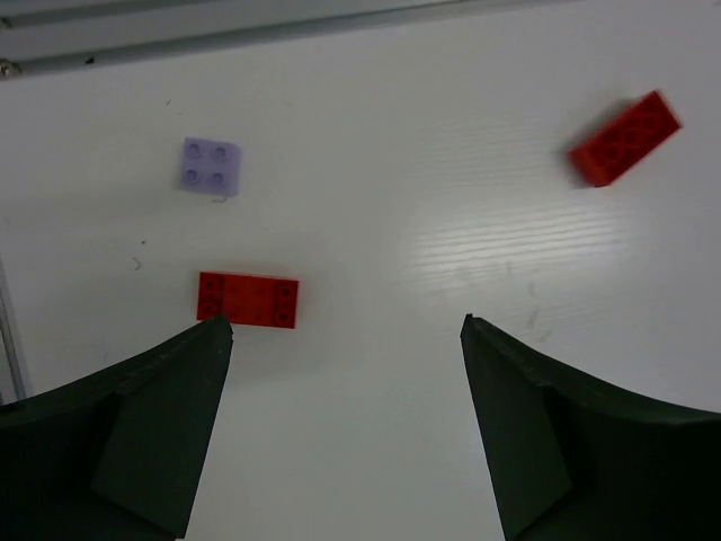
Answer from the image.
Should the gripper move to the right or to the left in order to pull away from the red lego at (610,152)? left
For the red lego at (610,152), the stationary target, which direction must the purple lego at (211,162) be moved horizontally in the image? right
